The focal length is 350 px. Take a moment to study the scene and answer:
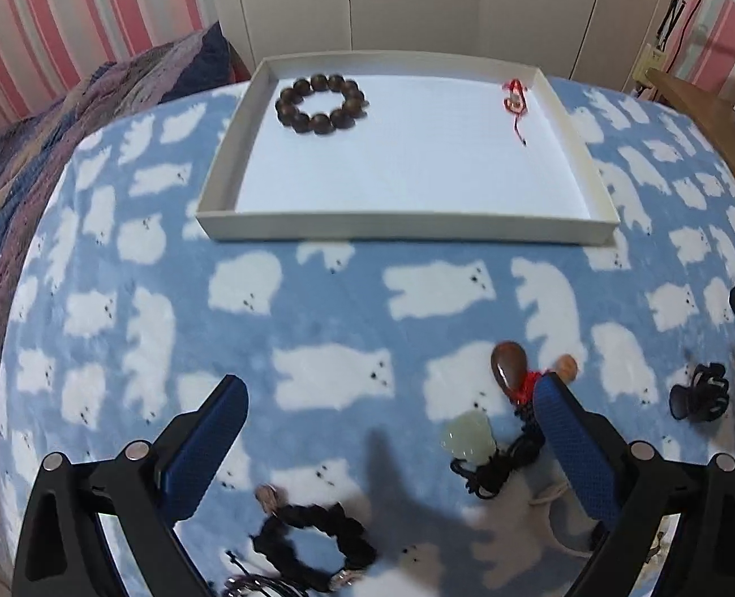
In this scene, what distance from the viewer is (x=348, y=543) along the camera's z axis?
6.37 inches

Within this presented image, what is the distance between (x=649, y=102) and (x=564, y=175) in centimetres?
34.3

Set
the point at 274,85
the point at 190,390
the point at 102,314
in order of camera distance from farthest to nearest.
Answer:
the point at 274,85 > the point at 102,314 > the point at 190,390

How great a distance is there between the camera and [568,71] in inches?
36.63

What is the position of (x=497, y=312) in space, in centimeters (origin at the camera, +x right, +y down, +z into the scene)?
(9.1, 1.0, 23.4)

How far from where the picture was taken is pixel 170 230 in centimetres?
26.7

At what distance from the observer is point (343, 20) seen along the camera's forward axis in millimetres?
808

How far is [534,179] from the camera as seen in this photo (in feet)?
0.931

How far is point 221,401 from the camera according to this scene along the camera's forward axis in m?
0.094

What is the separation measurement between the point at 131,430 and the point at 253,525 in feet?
0.364

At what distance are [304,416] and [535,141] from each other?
1.093 ft

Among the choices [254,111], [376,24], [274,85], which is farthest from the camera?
[376,24]

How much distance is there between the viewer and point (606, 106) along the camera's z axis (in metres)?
0.344

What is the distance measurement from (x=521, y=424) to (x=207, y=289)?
0.241 m

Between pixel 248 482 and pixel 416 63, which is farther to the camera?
pixel 416 63

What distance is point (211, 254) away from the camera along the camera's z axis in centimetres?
25.7

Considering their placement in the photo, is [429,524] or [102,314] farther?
[102,314]

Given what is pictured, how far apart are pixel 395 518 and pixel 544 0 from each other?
130.7 cm

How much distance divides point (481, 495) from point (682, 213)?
0.375 m

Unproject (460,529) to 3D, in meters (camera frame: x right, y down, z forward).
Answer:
(0.054, 0.143, 0.174)

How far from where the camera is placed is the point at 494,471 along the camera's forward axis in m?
0.177

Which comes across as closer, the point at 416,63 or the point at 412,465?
the point at 412,465

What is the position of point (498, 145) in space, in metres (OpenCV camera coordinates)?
(0.127, -0.150, 0.301)
